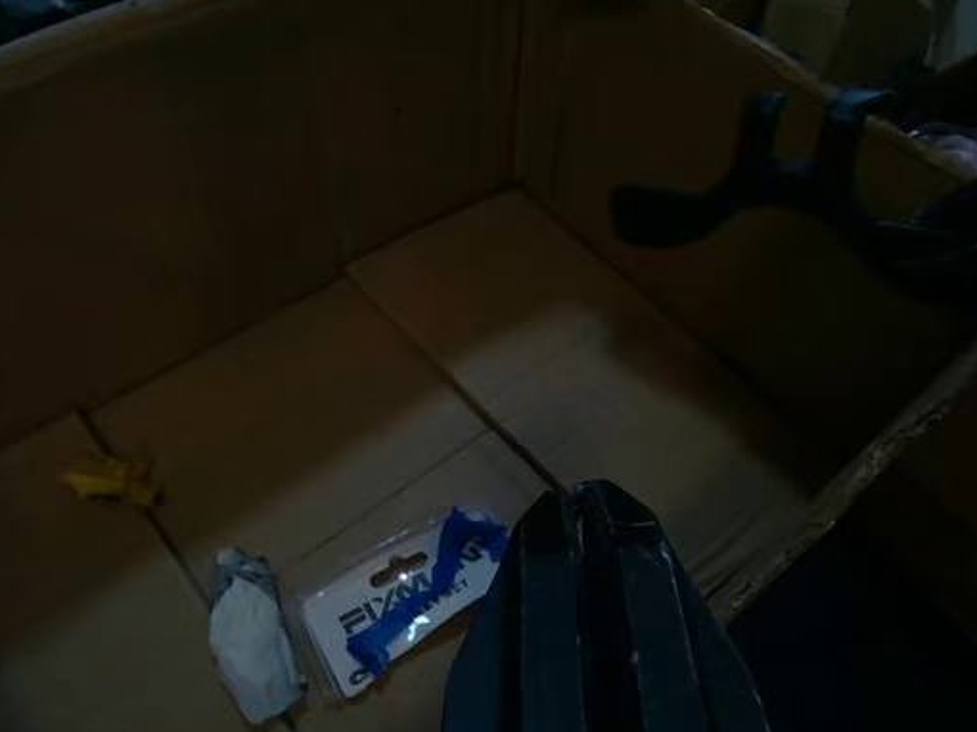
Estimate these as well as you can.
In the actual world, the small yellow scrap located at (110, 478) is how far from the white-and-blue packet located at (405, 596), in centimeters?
Around 14.3 cm.
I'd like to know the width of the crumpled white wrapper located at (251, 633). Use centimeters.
Around 3.0 cm.
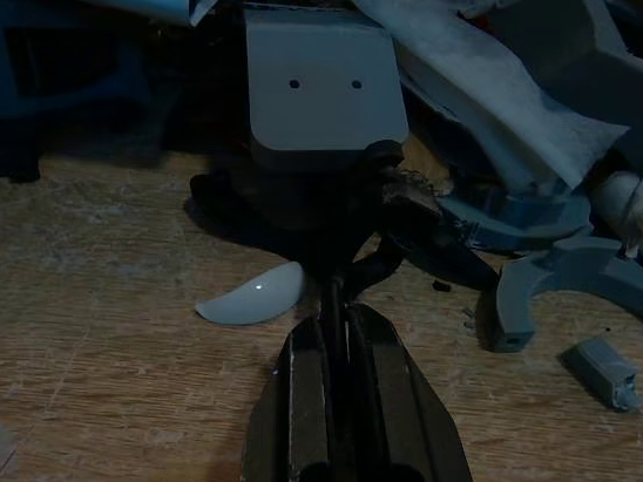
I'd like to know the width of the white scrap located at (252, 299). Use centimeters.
Around 1.2 cm.
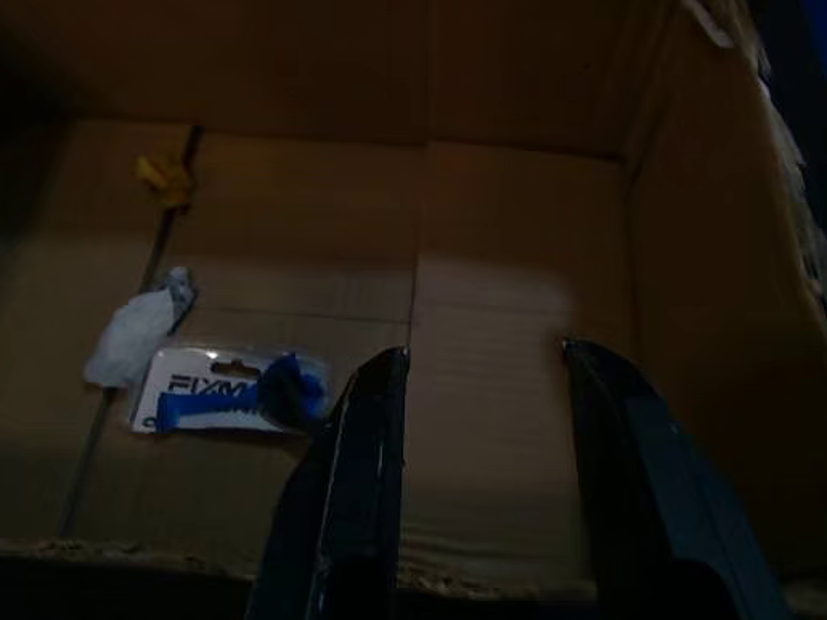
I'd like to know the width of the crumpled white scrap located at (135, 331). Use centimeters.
Around 3.3 cm.
